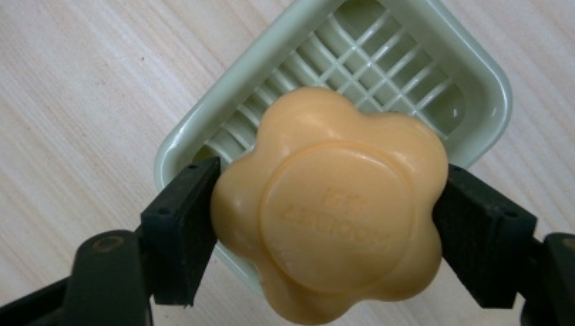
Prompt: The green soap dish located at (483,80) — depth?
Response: 106 millimetres

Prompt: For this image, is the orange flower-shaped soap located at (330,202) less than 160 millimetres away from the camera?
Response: Yep

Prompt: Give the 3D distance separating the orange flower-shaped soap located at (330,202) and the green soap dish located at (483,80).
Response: 78 millimetres

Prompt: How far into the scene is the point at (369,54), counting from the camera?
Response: 127 millimetres

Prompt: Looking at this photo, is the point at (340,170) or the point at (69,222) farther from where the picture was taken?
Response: The point at (69,222)

